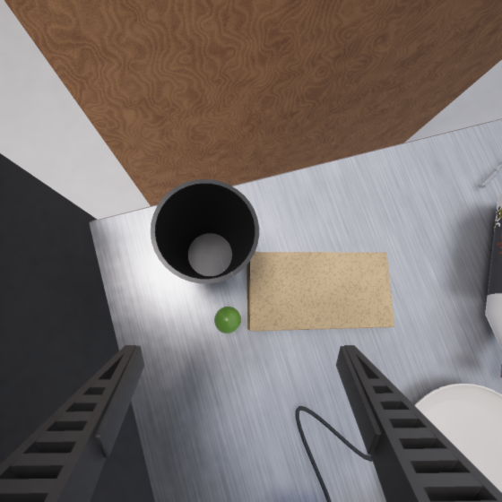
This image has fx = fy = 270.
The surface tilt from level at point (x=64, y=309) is 90°.
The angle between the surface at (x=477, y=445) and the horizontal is 0°.
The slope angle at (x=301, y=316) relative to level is 0°.
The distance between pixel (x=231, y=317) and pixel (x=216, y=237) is 9cm.
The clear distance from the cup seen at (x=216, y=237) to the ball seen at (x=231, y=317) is 3cm.
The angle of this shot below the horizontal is 78°.
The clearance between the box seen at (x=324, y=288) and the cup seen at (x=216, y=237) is 1cm.
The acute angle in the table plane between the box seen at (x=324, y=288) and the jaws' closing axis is 1°.
